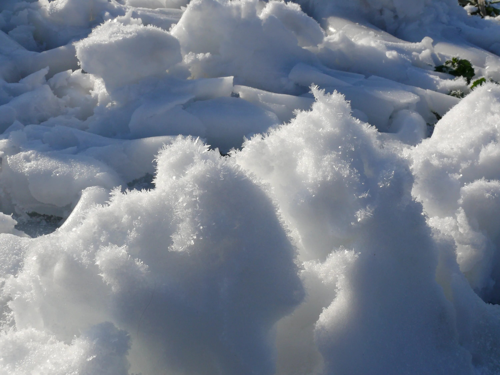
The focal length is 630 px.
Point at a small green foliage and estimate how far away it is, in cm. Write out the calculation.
Location: (457, 68)
Opposite edges: (436, 66), (475, 72)
Size in pixels = √((475 - 436)² + (72 - 66)²) = 39 px
True size ≈ 5.0 cm
Distance from the camera = focal length · true size / size in pixels = 630 · 5.0 / 39 = 80.8 cm
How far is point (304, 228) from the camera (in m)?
0.494
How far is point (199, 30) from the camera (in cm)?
76.0
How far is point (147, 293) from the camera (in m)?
0.443
